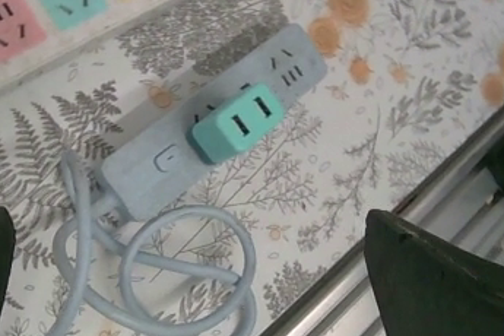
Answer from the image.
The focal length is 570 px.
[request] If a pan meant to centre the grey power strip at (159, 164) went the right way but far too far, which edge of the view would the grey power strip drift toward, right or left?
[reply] Right.
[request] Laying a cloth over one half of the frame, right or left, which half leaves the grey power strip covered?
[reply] Left.
